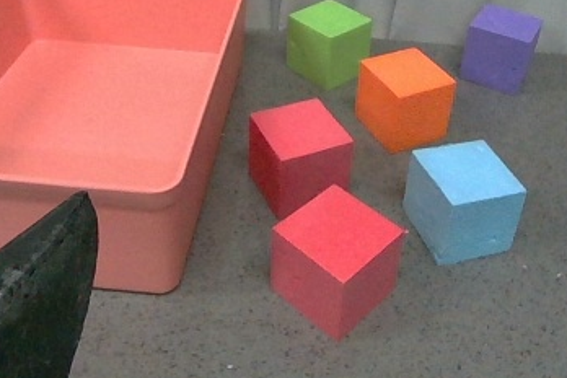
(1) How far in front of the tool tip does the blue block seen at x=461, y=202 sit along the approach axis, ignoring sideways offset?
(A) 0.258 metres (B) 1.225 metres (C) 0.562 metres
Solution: A
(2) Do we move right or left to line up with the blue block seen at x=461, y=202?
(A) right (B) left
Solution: A
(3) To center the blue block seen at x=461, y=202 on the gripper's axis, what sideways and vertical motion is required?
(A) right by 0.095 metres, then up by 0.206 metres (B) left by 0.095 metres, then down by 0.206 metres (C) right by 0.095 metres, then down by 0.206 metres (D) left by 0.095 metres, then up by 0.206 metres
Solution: C
